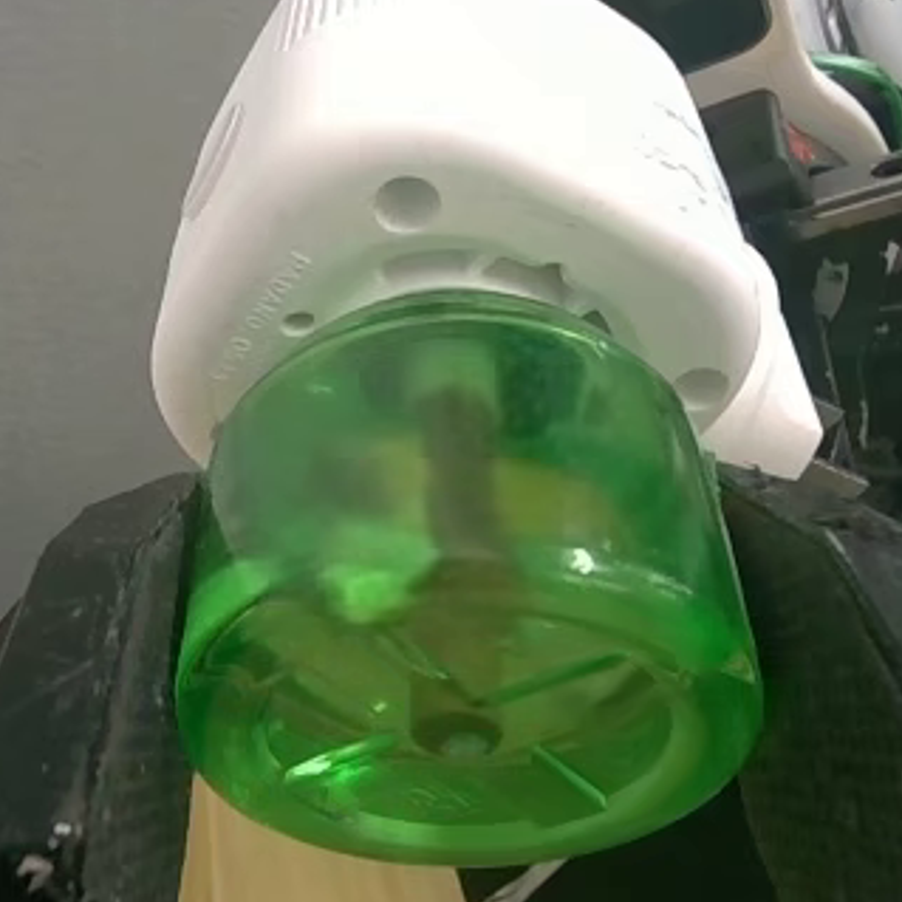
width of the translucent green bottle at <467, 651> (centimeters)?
3.9 centimeters.
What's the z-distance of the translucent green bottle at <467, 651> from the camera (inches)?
3.1 inches.
